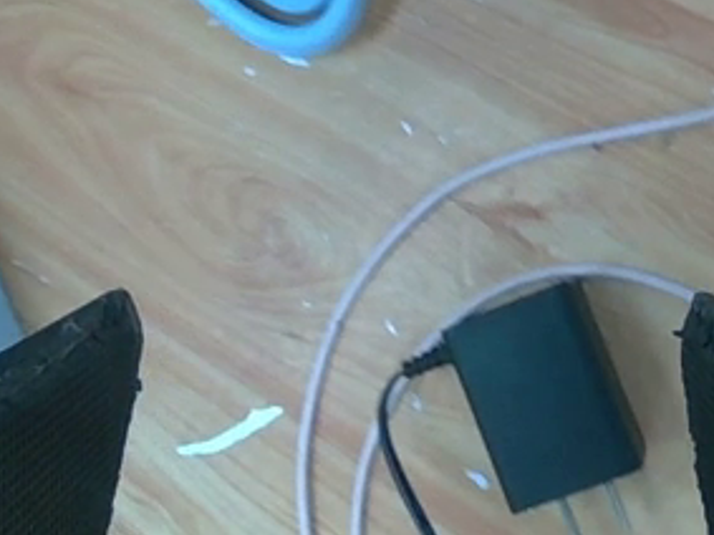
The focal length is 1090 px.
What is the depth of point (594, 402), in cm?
25.9
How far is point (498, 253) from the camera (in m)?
0.291
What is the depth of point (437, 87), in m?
0.295
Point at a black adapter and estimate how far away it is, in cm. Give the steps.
Pixel: (526, 346)
Edge pixels: (506, 304), (581, 491)
Span in the image = √((581 − 506)² + (491 − 304)²) = 201 px
True span ≈ 4.8 cm
Distance = focal length × true span / span in the image = 1090 × 4.8 / 201 = 26.0 cm
